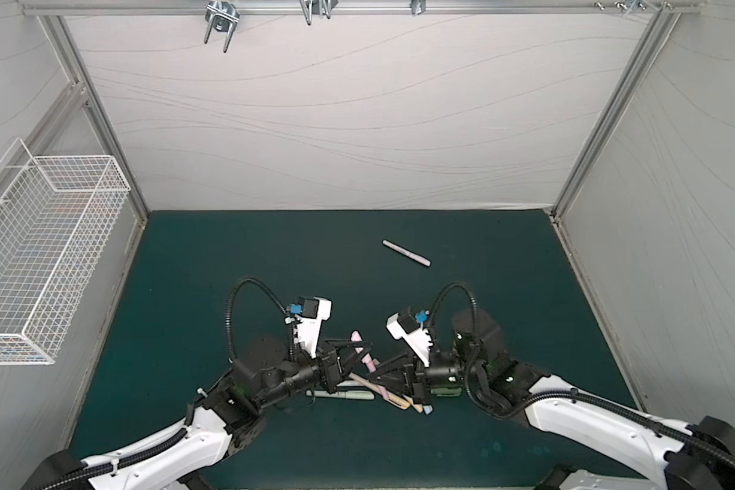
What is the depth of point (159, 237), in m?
1.199
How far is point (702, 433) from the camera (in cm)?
45.5
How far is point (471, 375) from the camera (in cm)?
65.2
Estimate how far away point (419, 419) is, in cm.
88.0
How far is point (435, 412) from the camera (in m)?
0.880
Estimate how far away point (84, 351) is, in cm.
98.3
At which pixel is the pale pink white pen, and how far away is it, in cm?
(408, 252), 115.0 cm
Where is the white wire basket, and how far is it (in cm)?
(13, 264), 71.3 cm
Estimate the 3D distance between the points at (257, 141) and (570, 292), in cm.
86.8
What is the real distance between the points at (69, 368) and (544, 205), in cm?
127.7
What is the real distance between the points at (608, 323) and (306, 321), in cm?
81.5
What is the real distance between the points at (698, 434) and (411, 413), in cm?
49.2
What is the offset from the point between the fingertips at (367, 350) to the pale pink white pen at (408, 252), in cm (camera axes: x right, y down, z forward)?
13.6, -16.6, 40.8
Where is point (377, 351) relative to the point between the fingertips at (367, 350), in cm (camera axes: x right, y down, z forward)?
1.6, 0.1, -0.6
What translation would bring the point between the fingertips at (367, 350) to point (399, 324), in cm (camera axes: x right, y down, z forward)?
4.8, -5.1, -4.3
